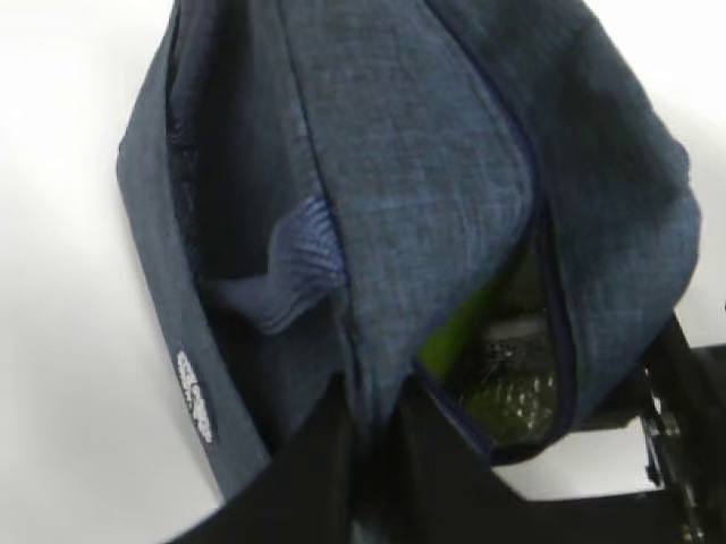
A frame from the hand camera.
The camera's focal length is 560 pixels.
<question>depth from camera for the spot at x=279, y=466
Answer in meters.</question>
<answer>It's roughly 0.079 meters from the lens.</answer>
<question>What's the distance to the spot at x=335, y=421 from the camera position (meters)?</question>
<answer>The camera is 0.093 meters from the spot at x=335, y=421.</answer>
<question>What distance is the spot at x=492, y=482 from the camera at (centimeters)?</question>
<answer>7.8 centimeters or so.</answer>
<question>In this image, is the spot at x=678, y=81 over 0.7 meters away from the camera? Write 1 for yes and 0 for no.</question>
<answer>0</answer>
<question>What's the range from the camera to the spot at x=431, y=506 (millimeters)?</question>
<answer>Roughly 70 millimeters from the viewpoint.</answer>
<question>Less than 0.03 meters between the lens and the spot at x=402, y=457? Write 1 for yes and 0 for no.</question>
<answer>0</answer>
